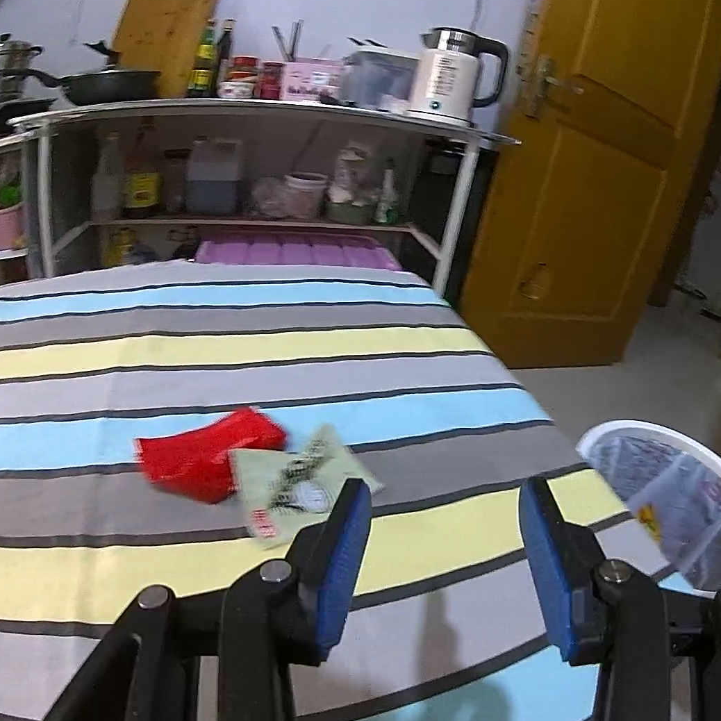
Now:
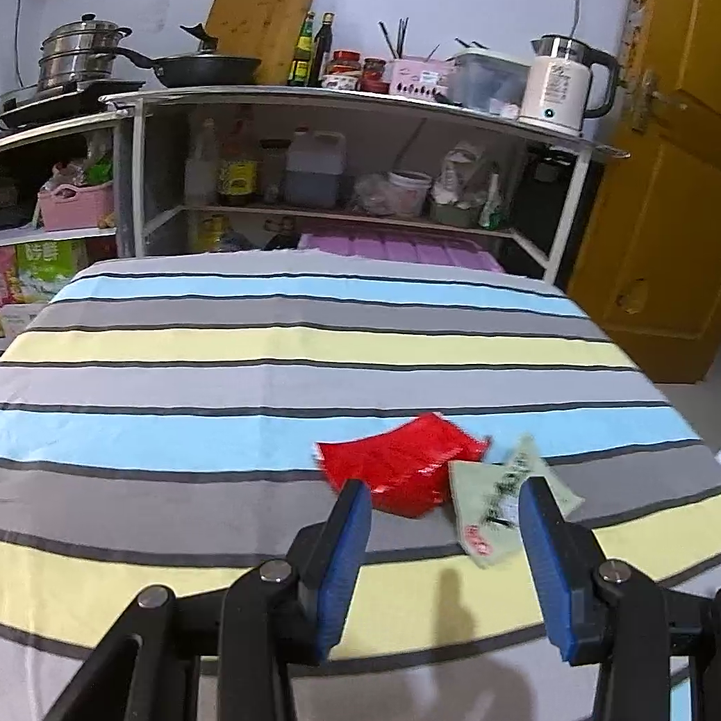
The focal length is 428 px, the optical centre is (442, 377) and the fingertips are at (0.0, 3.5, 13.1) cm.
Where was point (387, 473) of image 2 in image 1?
[186, 462]
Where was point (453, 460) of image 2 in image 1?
[239, 449]
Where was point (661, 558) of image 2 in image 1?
[469, 544]
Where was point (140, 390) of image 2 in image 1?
[16, 403]
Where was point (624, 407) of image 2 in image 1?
[461, 391]
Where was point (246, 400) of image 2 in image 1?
[94, 405]
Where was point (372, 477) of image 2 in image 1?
[174, 467]
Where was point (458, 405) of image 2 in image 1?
[278, 398]
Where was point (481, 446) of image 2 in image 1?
[280, 436]
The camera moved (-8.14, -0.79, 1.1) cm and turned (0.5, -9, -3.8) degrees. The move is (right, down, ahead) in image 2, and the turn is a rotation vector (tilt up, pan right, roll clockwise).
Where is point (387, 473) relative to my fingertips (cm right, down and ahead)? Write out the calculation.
Same point in image 1: (186, 462)
Lens distortion: too large to triangulate
Depth by eye ≈ 20.7 cm
Right of the camera = (x - centre x) · depth / focal length = (387 - 442) · 20.7 / 428 = -2.7 cm
Down from the camera = (y - centre y) · depth / focal length = (473 - 377) · 20.7 / 428 = 4.6 cm
From the fingertips = (right, down, depth) - fingertips = (-2.7, 4.6, 20.7) - (0.0, 3.5, 13.1) = (-2.7, 1.1, 7.6) cm
Between the fingers? no
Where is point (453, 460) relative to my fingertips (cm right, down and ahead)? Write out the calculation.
Same point in image 1: (239, 449)
Lens distortion: too large to triangulate
Depth by eye ≈ 20.4 cm
Right of the camera = (x - centre x) · depth / focal length = (453 - 442) · 20.4 / 428 = 0.5 cm
Down from the camera = (y - centre y) · depth / focal length = (460 - 377) · 20.4 / 428 = 4.0 cm
From the fingertips = (right, down, depth) - fingertips = (0.5, 4.0, 20.4) - (0.0, 3.5, 13.1) = (0.5, 0.5, 7.3) cm
Between the fingers? no
